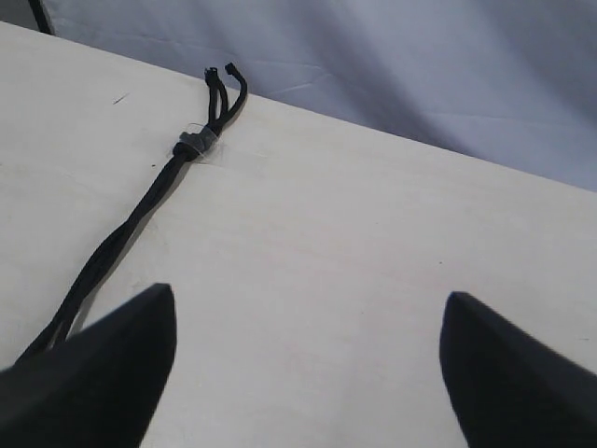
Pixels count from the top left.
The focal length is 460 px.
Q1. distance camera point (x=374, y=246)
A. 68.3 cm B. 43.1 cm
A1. B.

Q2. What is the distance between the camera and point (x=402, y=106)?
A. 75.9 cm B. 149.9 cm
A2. A.

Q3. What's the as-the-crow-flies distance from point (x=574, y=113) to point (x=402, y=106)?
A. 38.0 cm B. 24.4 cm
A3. B.

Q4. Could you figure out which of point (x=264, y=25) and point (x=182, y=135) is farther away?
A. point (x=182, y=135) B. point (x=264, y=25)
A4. B.

